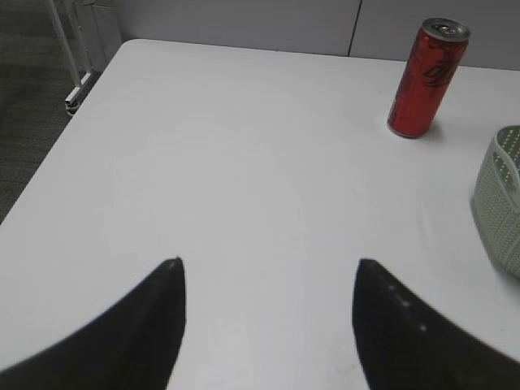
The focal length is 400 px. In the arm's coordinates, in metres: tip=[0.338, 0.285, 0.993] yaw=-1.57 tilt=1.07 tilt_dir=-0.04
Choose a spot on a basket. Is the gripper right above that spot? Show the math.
Basket: at (496, 201)
Going straight down, the gripper lands: below the picture
Offset right in the picture ~ 0.244 m
Offset up in the picture ~ 0.197 m
Picture right, in the arm's axes = (cos(yaw), sin(yaw)) = (cos(-1.57), sin(-1.57)) = (0.001, -1.000)
Picture up, in the arm's axes = (-sin(yaw), cos(yaw)) = (1.000, 0.001)
Move = offset right * picture right + offset up * picture up = 0.244 * (0.001, -1.000) + 0.197 * (1.000, 0.001) = (0.197, -0.244) m
New position = tip + move = (0.338, 0.285) + (0.197, -0.244) = (0.535, 0.041) m
Distance to move = sqrt(0.197**2 + (-0.244)**2) = 0.314 m
Lined up (within 0.02 m)? 0.314 >= 0.02, so no
